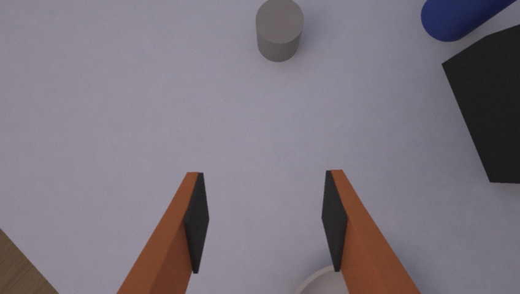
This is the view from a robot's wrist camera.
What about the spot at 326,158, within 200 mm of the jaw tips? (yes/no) yes
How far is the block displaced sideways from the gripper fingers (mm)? 143 mm to the right
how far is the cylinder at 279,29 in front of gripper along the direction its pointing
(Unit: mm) 117 mm
